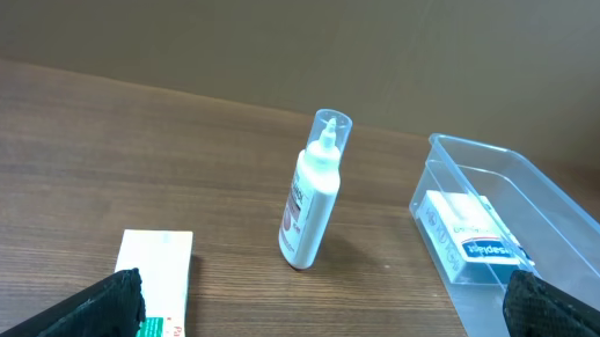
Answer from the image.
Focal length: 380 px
> From the middle of the image, which direction, left or right, should a sideways sweep go so that it meets the container near (476, 171) on its way to the border?
right
> From which side should air be blown at the container near (476, 171) to move it toward the photo's middle, right or left?
right
